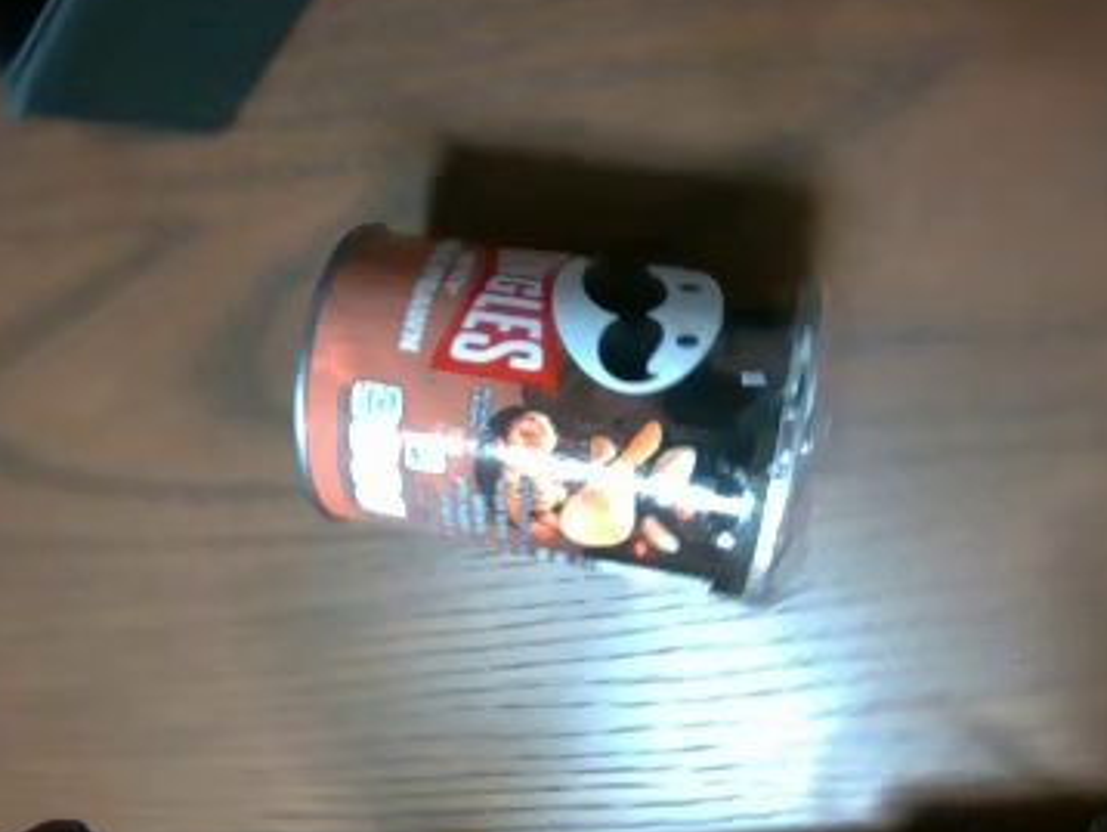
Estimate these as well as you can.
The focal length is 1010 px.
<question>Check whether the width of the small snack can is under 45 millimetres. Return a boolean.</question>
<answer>False</answer>
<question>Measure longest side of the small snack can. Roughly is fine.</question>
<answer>101 millimetres or so.</answer>
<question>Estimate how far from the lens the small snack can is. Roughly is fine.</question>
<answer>It's about 195 millimetres away.</answer>
